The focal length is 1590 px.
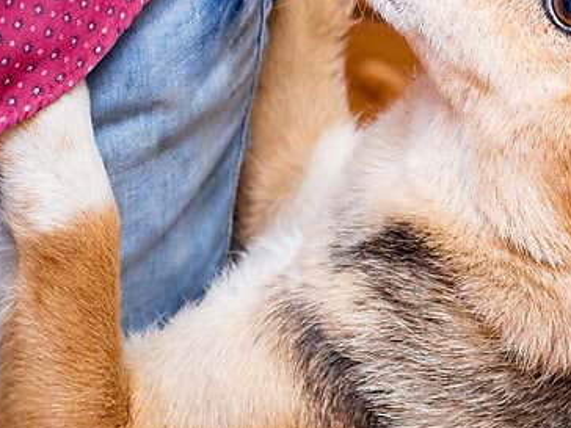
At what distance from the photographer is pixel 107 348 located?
1.70 meters

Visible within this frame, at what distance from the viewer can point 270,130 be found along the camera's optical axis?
202 centimetres

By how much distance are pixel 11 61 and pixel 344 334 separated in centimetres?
57

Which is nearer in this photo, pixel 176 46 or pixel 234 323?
pixel 176 46

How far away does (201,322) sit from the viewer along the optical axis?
1.82 m

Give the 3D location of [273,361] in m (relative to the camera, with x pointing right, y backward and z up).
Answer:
(-0.01, -1.79, -0.16)

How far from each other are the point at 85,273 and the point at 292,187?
1.44ft

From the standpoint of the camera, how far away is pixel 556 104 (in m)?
1.71

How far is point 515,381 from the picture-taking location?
5.92ft

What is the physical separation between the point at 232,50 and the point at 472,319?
1.47 feet

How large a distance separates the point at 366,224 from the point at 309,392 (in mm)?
209

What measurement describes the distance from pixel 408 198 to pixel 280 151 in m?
0.25

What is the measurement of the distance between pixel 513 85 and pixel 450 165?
0.46 feet

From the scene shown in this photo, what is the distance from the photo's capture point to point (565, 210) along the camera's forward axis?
1765mm

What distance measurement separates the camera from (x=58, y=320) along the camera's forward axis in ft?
5.46

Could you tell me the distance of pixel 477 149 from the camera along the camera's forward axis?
1.79 metres

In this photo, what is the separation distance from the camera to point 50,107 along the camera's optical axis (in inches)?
57.7

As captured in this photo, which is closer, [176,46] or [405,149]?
[176,46]

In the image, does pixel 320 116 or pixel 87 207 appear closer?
pixel 87 207

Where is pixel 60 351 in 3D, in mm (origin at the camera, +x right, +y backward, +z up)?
(-232, -1672, -142)

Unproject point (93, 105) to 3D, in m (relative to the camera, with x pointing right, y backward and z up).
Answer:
(-0.18, -1.52, 0.10)
